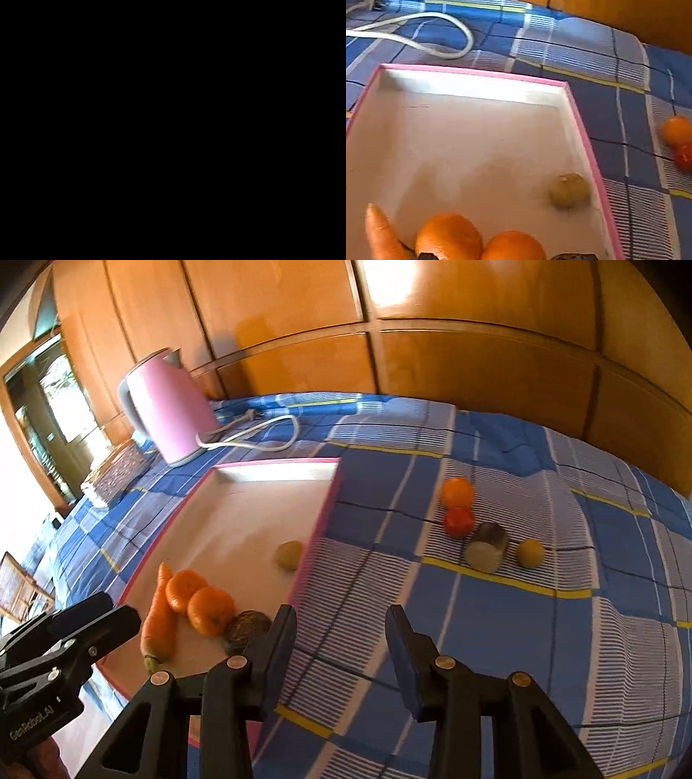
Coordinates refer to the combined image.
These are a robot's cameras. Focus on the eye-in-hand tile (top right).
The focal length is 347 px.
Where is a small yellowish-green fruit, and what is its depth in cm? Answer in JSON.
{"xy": [569, 190], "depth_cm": 24.9}
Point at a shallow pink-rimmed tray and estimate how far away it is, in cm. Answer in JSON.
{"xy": [453, 138], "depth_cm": 29.2}
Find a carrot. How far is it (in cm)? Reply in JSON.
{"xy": [388, 257], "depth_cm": 18.4}
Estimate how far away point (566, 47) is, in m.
0.424
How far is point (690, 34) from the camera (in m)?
0.478
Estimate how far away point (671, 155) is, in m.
0.332
